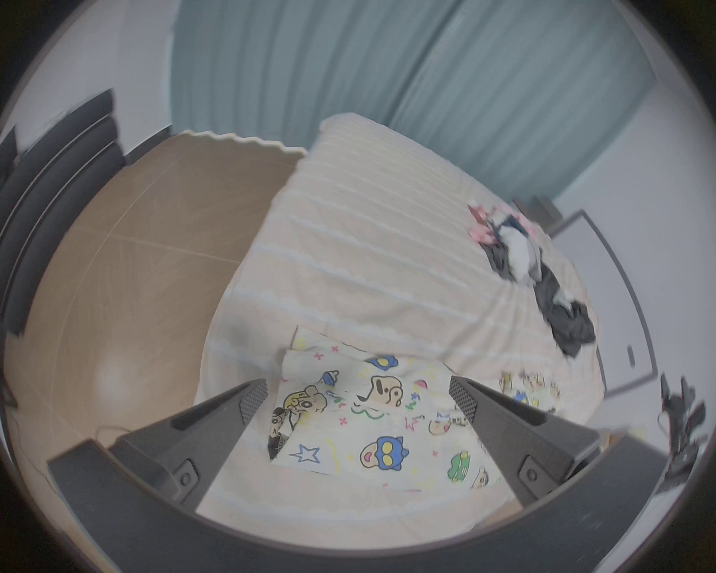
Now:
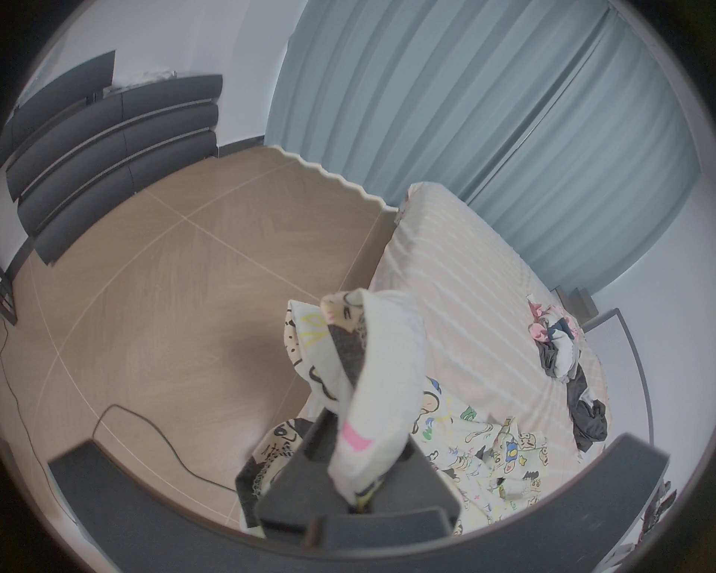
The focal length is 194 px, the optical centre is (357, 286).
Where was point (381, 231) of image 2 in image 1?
hidden
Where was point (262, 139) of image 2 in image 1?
[169, 129]
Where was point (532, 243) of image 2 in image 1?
[475, 155]
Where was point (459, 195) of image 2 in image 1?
[378, 120]
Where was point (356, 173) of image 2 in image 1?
[270, 130]
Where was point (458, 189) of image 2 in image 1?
[378, 115]
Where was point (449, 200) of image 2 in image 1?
[360, 124]
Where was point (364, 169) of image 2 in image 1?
[277, 123]
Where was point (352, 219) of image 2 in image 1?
[271, 176]
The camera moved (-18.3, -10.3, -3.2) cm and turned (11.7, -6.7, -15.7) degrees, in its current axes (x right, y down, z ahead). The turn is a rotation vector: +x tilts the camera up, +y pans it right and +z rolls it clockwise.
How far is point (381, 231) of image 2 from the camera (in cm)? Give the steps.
In image 1: hidden, so can't triangulate
Estimated depth ≈ 126.0 cm
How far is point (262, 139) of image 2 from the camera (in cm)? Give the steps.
In image 1: (169, 129)
Lens distortion: too large to triangulate
Estimated depth ≈ 128.8 cm
